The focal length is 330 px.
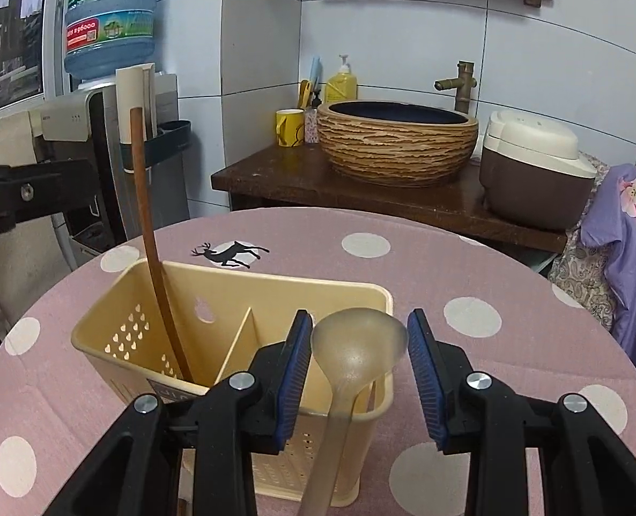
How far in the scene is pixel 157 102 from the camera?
701 millimetres

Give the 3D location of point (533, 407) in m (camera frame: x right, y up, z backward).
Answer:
(0.051, -0.038, -0.062)

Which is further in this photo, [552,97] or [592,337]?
[552,97]

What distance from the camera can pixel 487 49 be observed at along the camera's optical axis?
2.342ft

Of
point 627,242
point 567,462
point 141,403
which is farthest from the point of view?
point 627,242

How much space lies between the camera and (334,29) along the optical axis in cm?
86.0

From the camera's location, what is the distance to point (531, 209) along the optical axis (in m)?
0.481

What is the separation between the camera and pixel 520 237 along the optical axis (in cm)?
52.1

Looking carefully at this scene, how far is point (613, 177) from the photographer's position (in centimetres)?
44.9

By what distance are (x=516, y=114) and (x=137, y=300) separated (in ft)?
2.165

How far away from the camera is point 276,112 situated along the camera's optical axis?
0.932 metres

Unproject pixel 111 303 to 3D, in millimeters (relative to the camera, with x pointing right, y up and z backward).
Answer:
(-109, -25, -148)

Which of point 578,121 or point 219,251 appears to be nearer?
point 219,251

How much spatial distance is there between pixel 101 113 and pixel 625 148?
1.440 meters

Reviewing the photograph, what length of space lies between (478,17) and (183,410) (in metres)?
1.055

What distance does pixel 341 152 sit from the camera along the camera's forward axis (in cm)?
65.1

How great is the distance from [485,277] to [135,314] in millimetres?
401

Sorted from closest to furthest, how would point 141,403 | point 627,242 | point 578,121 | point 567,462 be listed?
point 567,462 → point 141,403 → point 627,242 → point 578,121

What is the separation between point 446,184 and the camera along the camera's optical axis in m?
0.677

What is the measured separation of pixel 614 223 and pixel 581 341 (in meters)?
0.301

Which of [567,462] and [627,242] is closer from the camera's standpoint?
[567,462]

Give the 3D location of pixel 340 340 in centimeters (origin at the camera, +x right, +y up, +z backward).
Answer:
(0.8, -3.2, -12.3)

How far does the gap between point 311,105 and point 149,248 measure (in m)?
0.918
